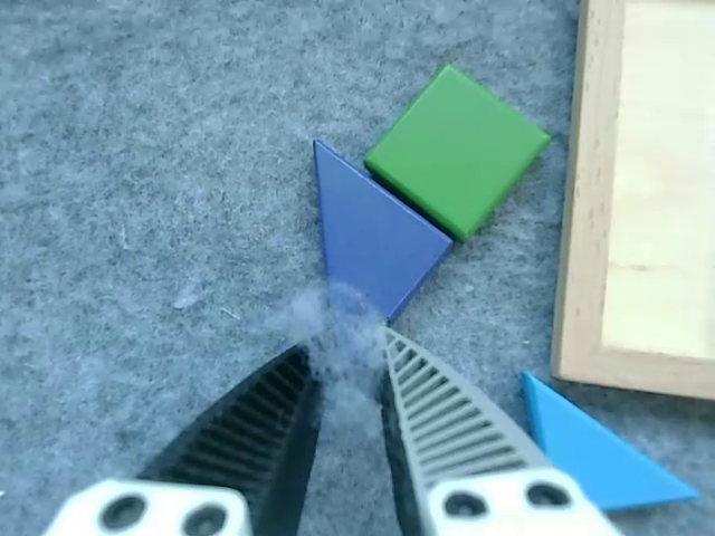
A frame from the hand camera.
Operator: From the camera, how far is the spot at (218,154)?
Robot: About 14.7 cm.
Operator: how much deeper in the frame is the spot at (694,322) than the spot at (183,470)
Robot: About 3.9 cm.
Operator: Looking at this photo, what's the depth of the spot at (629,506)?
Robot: About 11.5 cm.
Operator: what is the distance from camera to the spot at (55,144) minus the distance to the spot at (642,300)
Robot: About 3.0 cm.
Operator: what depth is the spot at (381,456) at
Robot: About 13.1 cm.
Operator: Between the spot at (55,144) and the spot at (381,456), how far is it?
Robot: About 13.1 cm.
